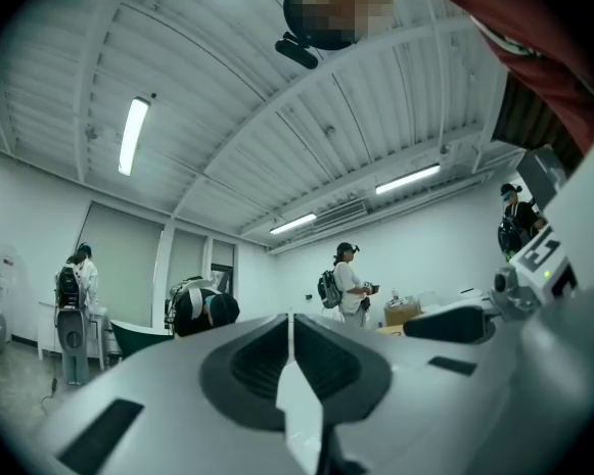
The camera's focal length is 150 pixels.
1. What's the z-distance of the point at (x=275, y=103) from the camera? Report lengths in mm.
About 1214 millimeters.
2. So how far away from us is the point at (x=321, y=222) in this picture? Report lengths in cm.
Approximately 351.9 centimeters.
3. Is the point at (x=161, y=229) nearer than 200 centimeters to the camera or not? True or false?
False.
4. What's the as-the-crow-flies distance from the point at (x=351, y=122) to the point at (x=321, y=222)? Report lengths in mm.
The distance is about 2231 millimeters.
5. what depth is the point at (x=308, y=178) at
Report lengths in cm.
Roughly 240.4 centimeters from the viewpoint.
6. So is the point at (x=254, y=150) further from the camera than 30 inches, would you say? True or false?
True.
